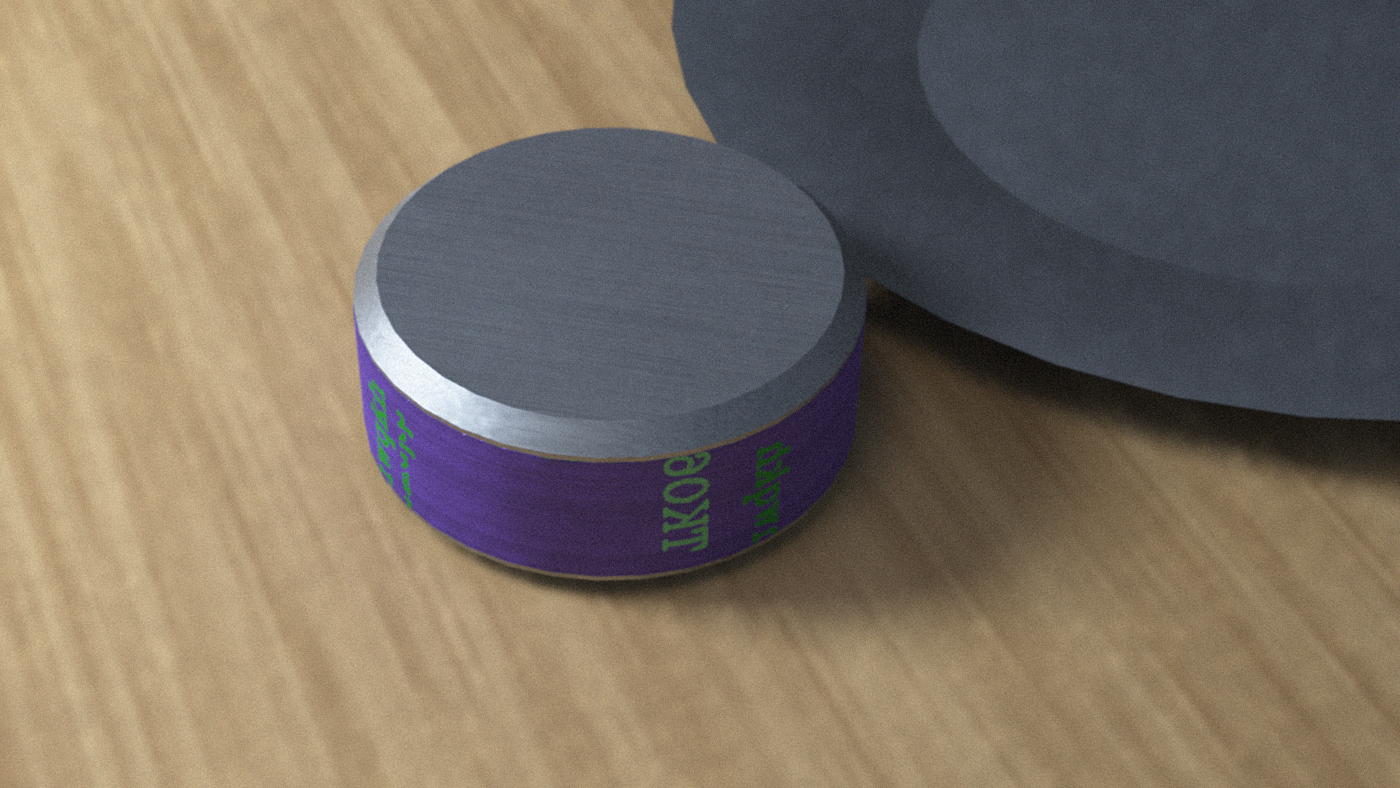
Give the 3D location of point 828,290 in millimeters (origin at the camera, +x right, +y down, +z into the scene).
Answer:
(21, -17, 382)

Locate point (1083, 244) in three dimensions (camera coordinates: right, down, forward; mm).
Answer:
(72, -28, 440)

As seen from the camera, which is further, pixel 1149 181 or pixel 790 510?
pixel 1149 181

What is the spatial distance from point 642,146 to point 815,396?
0.066 metres

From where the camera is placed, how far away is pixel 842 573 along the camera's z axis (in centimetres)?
38.3

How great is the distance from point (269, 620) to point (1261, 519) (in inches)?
6.50

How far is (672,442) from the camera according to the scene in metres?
0.358

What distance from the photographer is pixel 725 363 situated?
1.207ft

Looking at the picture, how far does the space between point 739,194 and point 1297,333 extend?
0.102m

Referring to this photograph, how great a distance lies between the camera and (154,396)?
0.411 m

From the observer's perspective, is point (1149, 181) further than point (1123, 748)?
Yes

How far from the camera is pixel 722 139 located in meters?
0.444

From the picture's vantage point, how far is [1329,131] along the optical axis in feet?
1.549

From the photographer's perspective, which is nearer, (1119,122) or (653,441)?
(653,441)

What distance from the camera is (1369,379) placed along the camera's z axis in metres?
0.400

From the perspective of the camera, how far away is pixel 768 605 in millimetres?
377

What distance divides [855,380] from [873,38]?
0.124 metres
